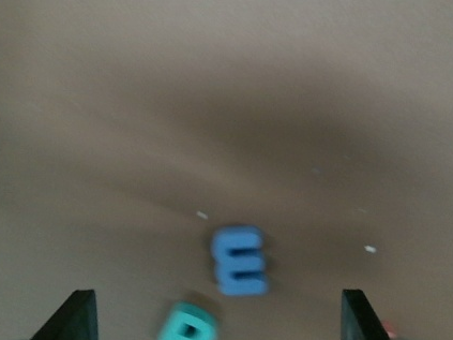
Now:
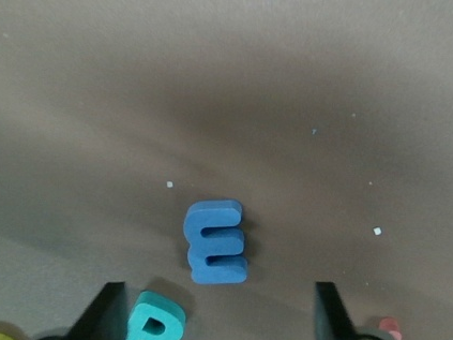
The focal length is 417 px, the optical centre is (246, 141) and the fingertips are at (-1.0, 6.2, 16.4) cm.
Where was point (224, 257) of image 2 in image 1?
[248, 273]
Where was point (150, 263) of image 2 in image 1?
[184, 278]
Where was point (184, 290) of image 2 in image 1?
[214, 300]
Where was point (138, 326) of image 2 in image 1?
[175, 331]
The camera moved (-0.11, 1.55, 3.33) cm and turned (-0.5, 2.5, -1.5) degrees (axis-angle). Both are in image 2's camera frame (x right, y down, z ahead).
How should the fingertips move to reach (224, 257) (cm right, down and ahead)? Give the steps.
Same point in image 1: (248, 273)
Lens distortion: small
Corrected for the turn = (248, 273) rotated by (0.5, -2.5, 1.5) degrees = (226, 269)
Parallax in y = 269 - 257 = 12 px
Pixels from centre = 269 - 141 = 128 px
Depth = (focal length · move down - pixels from centre · move ahead) / parallax = (417 · 1.55 - 128 · 3.33) / 12 = (646.35 - 426.24) / 12 = 220.11 / 12 = 18.3 cm
Right of the camera = (x - centre x) · depth / focal length = (224 - 246) · 18.3 / 417 = -1.0 cm
Down from the camera = (y - centre y) · depth / focal length = (257 - 141) · 18.3 / 417 = 5.1 cm
Offset = (right, down, depth) - fingertips = (-1.0, 5.1, 18.3) - (-1.0, 6.2, 16.4) = (0.0, -1.1, 1.9) cm
Would closing now pinch that exact spot? no
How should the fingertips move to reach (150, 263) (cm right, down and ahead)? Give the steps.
Same point in image 1: (184, 278)
Lens distortion: small
Corrected for the turn = (184, 278) rotated by (0.5, -2.5, 1.5) degrees = (162, 273)
Parallax in x = 162 - 150 = 12 px
Pixels from centre = 162 - 246 = -84 px
Depth = (focal length · move right - pixels from centre · move ahead) / parallax = (417 · (-0.11) - (-84) · 3.33) / 12 = (-45.87 - (-279.72)) / 12 = 233.85 / 12 = 19.5 cm
Right of the camera = (x - centre x) · depth / focal length = (150 - 246) · 19.5 / 417 = -4.5 cm
Down from the camera = (y - centre y) · depth / focal length = (263 - 141) · 19.5 / 417 = 5.7 cm
Offset = (right, down, depth) - fingertips = (-4.5, 5.7, 19.5) - (-1.0, 6.2, 16.4) = (-3.5, -0.5, 3.1) cm
Would closing now pinch that exact spot? no
